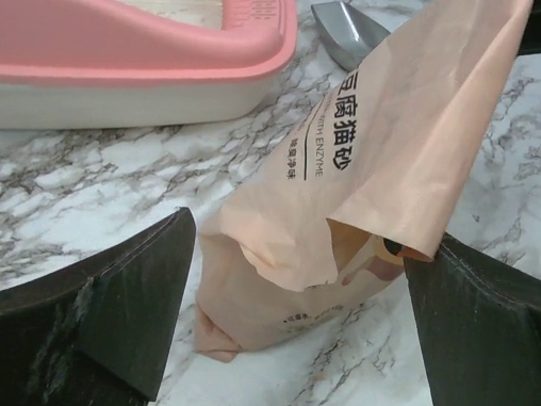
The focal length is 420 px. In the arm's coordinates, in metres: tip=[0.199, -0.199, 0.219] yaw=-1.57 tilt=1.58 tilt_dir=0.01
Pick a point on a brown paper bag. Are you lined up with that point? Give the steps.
Brown paper bag: pixel (333, 172)
Spot straight below the gripper: (267, 376)
Error right in the image ≈ 0.014 m
Error up in the image ≈ 0.026 m
Image right, in the arm's axes = (cos(yaw), sin(yaw)) = (cos(-1.57), sin(-1.57)) = (0.001, -1.000)
Image up, in the arm's axes = (-sin(yaw), cos(yaw)) = (1.000, 0.001)
Move = error right · image right + error up · image up = 0.014 · (0.001, -1.000) + 0.026 · (1.000, 0.001) = (0.026, -0.014) m
New position = tip + move = (0.199, -0.199) + (0.026, -0.014) = (0.225, -0.213) m
Distance to move = √(0.026² + (-0.014)²) = 0.030 m
Lined up (within 0.02 m)? 0.030 ≥ 0.02, so no
